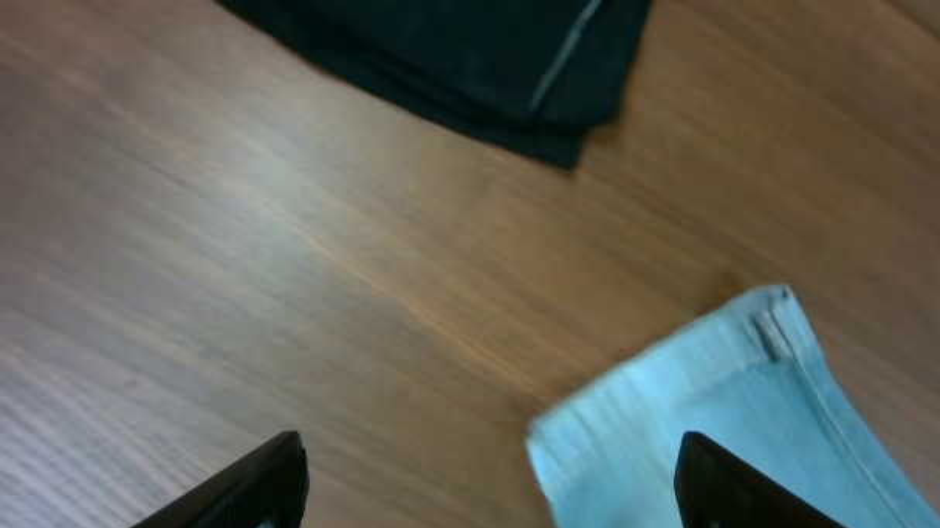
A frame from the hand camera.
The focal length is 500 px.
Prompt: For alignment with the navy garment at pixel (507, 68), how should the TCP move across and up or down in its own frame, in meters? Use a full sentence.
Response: The alignment correction needed for the navy garment at pixel (507, 68) in the gripper's own frame is 0.006 meters to the right and 0.054 meters up.

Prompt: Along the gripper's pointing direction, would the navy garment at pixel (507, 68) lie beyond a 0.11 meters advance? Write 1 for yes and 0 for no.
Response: 1

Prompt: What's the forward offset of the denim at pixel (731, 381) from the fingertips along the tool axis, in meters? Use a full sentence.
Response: Counting only the direction the gripper points, the denim at pixel (731, 381) is ahead of the jaw tips by 0.182 meters.

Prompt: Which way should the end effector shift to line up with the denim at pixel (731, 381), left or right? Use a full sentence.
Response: The side of the gripper that the denim at pixel (731, 381) is on is the right.

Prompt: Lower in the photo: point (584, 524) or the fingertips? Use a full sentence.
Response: In the photo, point (584, 524) appears lower than the fingertips.

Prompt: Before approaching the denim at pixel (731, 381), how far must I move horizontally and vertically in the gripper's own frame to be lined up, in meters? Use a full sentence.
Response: Aligning the claw with the denim at pixel (731, 381) in the gripper's own frame takes 0.147 meters to the right and 0.122 meters down.

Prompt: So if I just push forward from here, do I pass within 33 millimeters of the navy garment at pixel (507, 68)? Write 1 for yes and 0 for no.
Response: 0

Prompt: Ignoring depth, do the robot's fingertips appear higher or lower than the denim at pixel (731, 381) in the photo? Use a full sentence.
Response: The robot's fingertips are lower in the photo.

